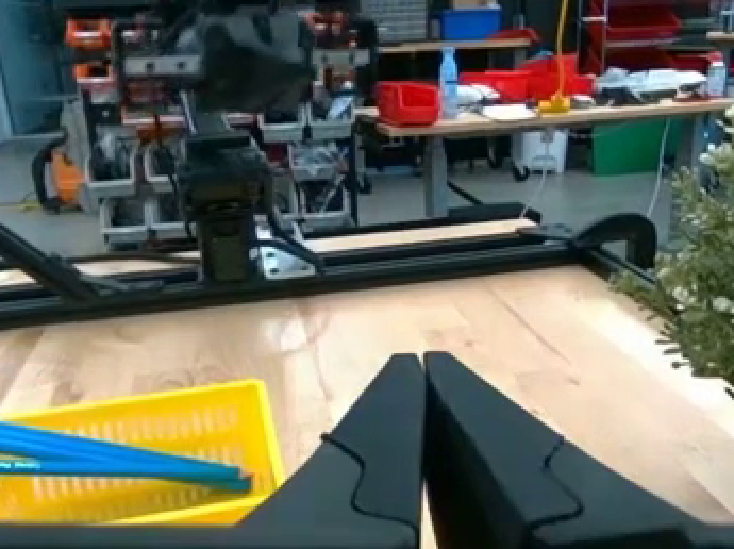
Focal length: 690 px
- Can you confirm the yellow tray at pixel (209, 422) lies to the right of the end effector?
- No
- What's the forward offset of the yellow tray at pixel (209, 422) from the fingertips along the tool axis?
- Still 9.2 inches.
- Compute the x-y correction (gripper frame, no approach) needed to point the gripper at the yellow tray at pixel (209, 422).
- Move the gripper 3.6 inches left and 6.5 inches down.
